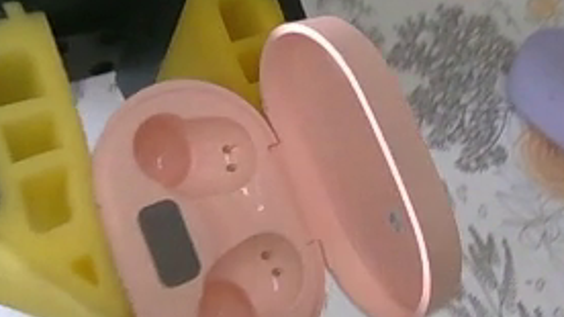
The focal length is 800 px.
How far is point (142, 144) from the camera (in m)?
0.156
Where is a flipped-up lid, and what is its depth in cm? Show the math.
Pixel: (356, 158)
Endpoints: (297, 22), (424, 315)
Span in the image = √((424 - 297)² + (315 - 22)²) = 319 px
Real span ≈ 5.5 cm
Distance from the camera = focal length · real span / span in the image = 800 · 5.5 / 319 = 13.8 cm
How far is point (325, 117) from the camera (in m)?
0.153
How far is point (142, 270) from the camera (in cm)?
14.6
